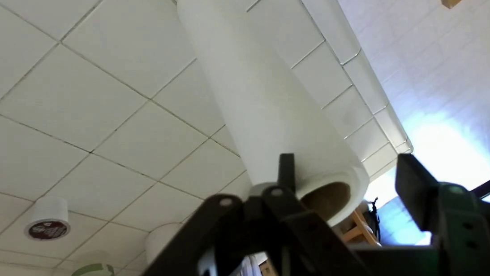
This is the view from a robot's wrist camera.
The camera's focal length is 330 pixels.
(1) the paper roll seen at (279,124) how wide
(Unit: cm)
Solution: 5.6
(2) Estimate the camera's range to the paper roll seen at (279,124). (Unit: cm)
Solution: 18.4
